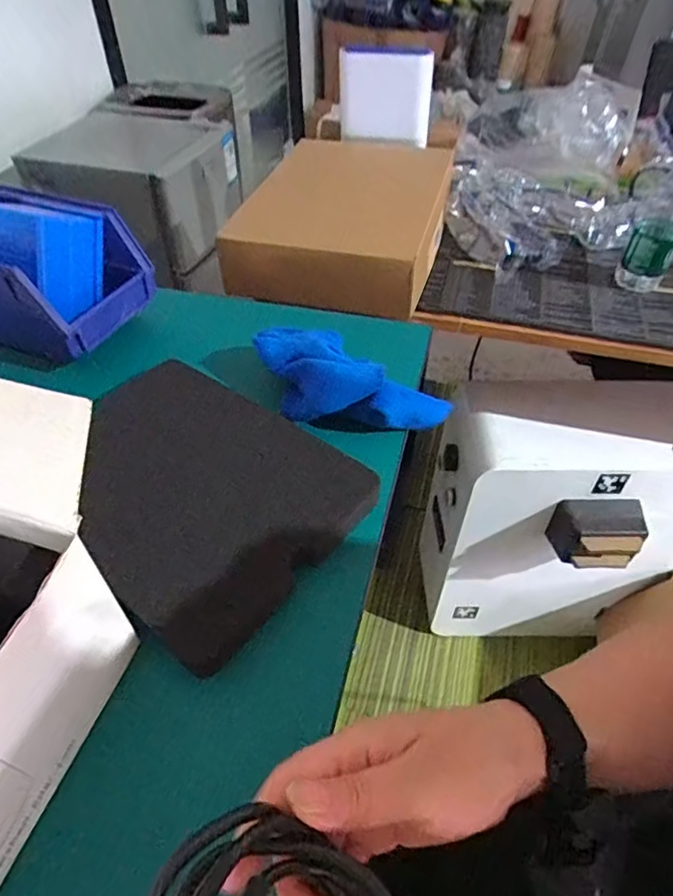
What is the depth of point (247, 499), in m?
0.43
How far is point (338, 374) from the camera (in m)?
0.50
